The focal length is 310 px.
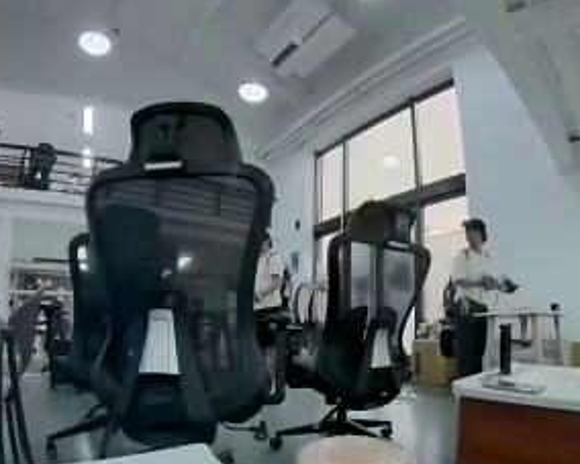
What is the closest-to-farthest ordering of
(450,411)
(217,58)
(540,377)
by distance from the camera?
(540,377)
(450,411)
(217,58)

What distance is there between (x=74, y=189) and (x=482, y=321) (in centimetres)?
590.4

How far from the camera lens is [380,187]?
476.4 centimetres

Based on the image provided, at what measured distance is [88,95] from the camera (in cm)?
499.6

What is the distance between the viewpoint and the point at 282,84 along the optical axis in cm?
547.1

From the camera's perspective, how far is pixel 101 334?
1.170 m

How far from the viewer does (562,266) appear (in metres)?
2.345

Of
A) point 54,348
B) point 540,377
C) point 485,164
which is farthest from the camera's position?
point 485,164

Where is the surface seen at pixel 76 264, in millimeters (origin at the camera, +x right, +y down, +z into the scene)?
(-886, 91, 1193)

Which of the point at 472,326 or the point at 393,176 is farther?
the point at 393,176

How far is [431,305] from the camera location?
3.697 meters

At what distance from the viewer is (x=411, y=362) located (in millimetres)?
2885

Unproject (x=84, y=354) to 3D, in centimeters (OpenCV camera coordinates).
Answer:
(-87.9, 45.7, 113.3)

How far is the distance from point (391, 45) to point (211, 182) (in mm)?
4674

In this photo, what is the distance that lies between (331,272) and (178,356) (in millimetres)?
632

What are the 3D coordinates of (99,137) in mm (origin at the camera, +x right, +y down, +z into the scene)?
(-3428, -1818, 5439)

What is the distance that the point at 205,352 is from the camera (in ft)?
2.387

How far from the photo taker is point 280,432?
1277 mm

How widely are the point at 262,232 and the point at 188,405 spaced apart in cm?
45.9

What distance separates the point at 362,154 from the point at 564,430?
201.89 inches

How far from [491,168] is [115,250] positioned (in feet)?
12.241

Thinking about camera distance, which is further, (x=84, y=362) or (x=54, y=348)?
(x=54, y=348)
